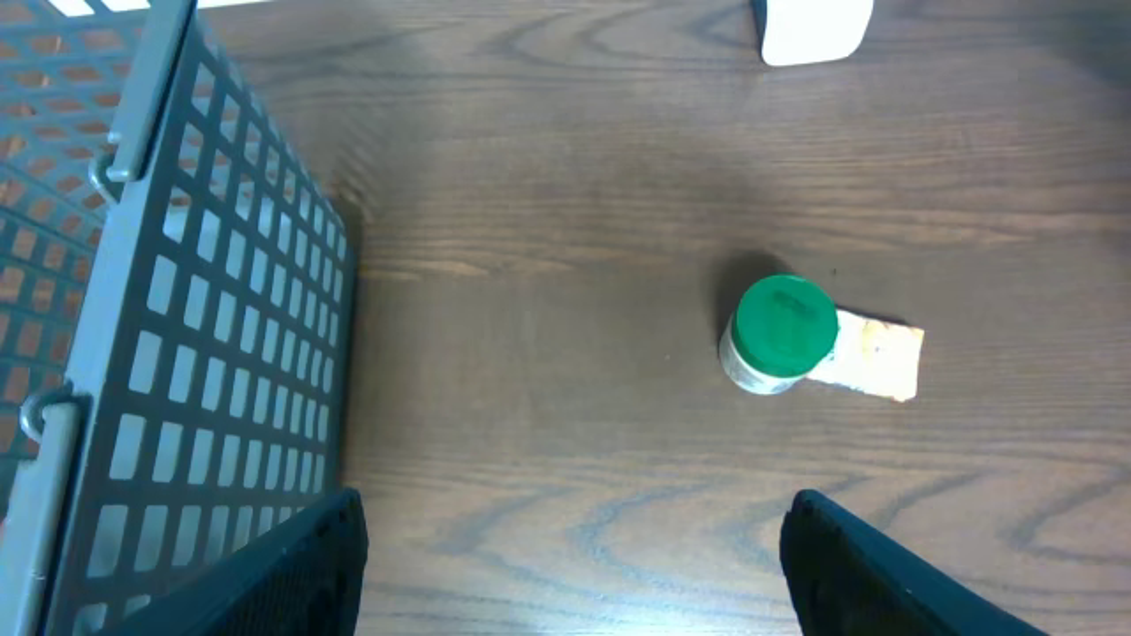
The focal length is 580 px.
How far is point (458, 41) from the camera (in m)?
0.578
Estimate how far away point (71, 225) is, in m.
0.454
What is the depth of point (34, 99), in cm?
36.3
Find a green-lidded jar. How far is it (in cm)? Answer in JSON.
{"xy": [780, 338], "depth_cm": 36.7}
